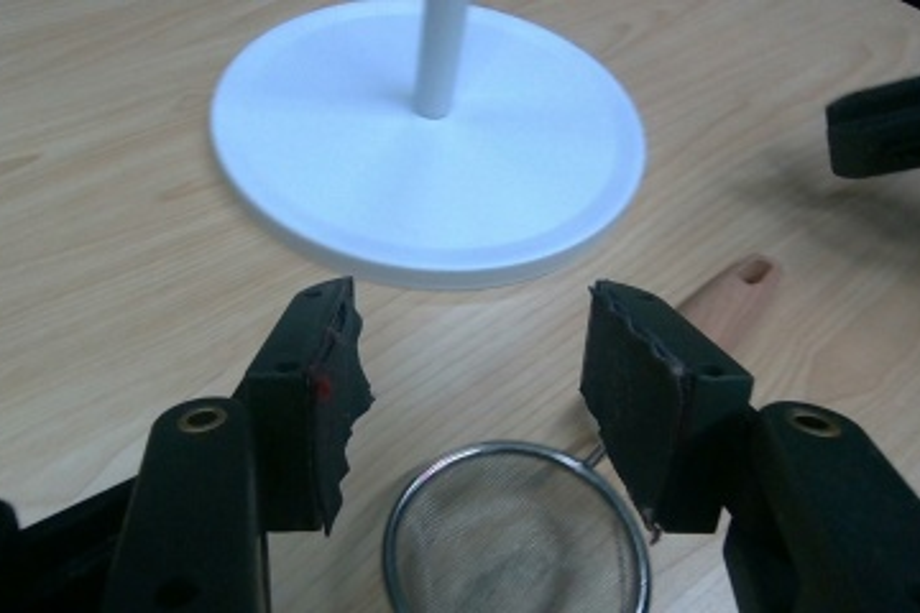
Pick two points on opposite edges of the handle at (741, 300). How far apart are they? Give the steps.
Actual span ~ 2.2 cm
Endpoints: (717, 276), (759, 318)
Span in pixels = sqrt((759 - 717)**2 + (318 - 276)**2) = 59 px
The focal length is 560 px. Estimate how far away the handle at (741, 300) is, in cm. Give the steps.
Depth = focal length * actual span / span in pixels = 560 * 2.2 / 59 = 20.9 cm
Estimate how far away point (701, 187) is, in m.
0.274
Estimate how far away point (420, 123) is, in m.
0.270
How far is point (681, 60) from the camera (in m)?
0.343
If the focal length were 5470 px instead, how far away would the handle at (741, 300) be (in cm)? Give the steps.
Depth = focal length * actual span / span in pixels = 5470 * 2.2 / 59 = 204.0 cm
